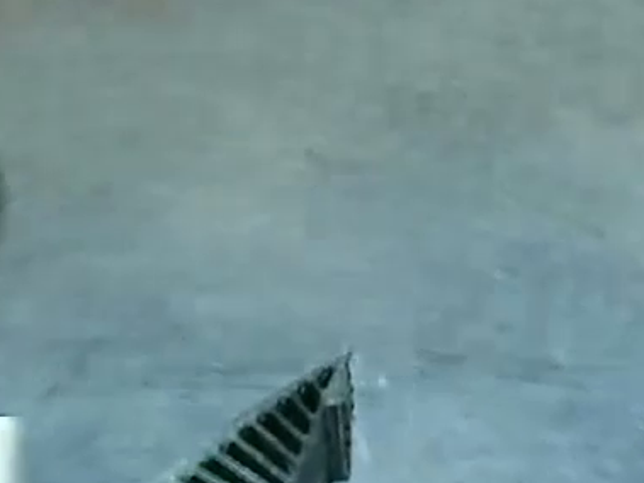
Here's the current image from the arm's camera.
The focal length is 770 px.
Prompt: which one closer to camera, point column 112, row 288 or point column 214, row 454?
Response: point column 214, row 454

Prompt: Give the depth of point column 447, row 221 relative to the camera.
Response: 297 mm

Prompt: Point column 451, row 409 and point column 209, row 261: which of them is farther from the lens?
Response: point column 209, row 261

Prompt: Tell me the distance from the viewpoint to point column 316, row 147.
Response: 332 mm

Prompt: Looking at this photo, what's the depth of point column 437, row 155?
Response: 311 mm

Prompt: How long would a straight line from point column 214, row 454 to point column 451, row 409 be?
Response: 174 mm

